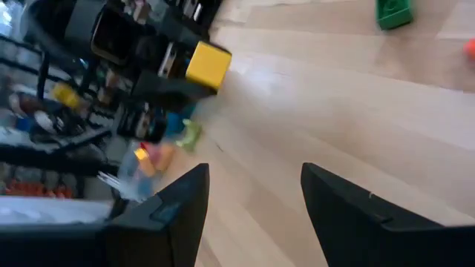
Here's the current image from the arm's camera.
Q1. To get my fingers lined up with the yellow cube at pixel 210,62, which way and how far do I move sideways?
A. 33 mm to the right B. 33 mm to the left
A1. B.

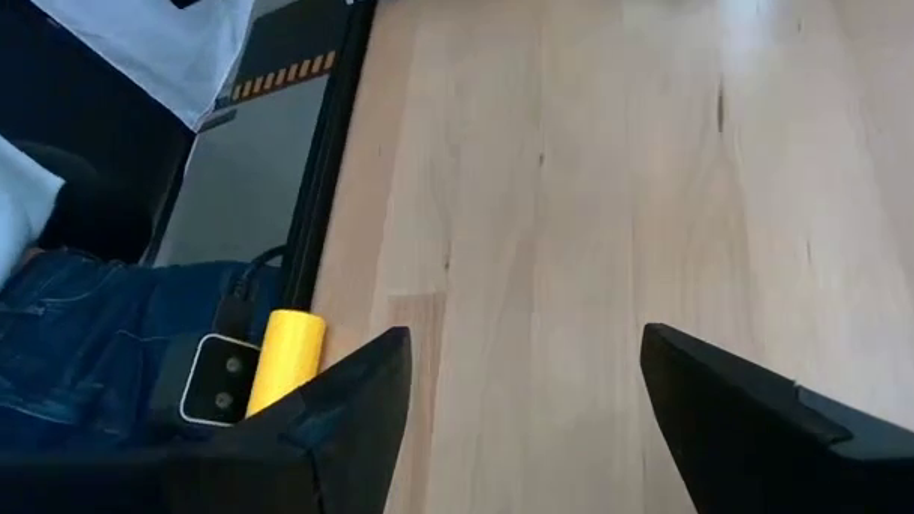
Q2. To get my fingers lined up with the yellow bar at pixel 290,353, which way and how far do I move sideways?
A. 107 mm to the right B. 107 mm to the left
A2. B.

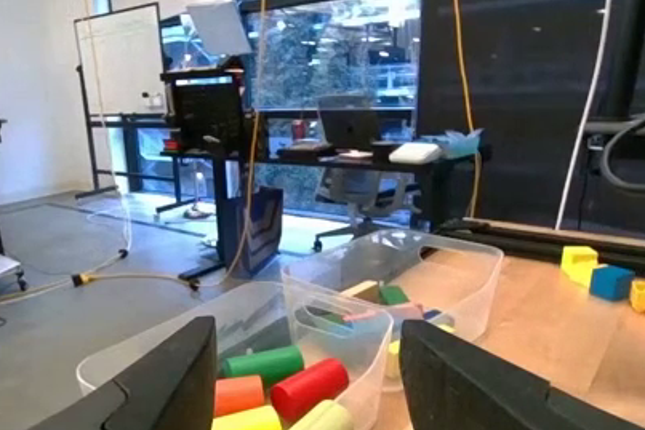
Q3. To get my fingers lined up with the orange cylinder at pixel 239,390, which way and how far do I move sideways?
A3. 18 mm to the left.

